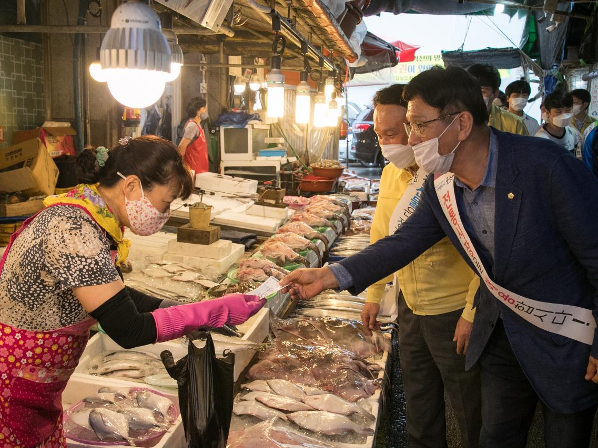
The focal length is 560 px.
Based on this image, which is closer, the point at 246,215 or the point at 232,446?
the point at 232,446

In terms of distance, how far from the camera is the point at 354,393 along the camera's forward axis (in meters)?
3.28

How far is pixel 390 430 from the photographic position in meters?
4.46

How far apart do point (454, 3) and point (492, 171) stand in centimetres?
1093

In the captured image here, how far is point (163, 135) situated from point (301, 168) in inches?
122

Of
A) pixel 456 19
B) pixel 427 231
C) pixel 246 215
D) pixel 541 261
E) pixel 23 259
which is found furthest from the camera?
pixel 456 19

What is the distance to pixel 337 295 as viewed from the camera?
509cm

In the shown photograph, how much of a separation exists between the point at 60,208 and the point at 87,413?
3.86ft

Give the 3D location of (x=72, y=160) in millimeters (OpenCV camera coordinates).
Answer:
(-2774, -779, 6770)

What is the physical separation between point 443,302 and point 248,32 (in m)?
5.58

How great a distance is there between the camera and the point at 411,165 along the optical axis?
3.30 m

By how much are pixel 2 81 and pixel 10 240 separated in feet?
18.9

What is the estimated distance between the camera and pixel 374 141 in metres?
24.5

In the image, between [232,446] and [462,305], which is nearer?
[232,446]

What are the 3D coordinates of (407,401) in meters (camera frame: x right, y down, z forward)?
(0.67, 1.10, 3.45)

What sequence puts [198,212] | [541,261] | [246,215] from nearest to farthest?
[541,261], [198,212], [246,215]

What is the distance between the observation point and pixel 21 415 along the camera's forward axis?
204cm

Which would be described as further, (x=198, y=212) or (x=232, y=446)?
(x=198, y=212)

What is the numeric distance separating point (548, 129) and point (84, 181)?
644cm

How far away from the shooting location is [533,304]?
7.81 feet

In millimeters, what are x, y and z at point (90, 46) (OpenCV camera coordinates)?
(-2789, -2374, 7391)

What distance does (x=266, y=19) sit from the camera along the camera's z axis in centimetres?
538

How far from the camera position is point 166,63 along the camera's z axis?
2.14 m
